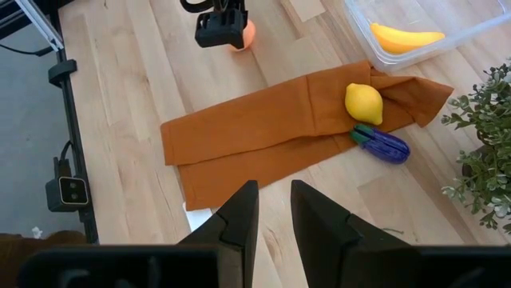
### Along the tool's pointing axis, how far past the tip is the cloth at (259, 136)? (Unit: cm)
approx. 26.2 centimeters

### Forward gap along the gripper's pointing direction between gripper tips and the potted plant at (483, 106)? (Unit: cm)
approx. 12.3 centimeters

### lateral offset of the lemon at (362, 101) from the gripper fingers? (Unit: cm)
right: 12.9 centimeters

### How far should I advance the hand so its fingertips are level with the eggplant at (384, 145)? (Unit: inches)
approx. 8.1 inches

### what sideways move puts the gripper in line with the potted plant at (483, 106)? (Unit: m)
right: 0.187 meters

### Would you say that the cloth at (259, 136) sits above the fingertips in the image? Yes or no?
yes

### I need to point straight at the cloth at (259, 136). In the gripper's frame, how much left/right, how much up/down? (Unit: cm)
left: 0.2 centimeters, then down: 6.2 centimeters

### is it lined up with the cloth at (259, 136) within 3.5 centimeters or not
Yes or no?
no

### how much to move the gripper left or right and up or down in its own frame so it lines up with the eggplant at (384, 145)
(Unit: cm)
right: 15.3 centimeters, then down: 5.5 centimeters

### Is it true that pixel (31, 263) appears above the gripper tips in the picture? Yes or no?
no

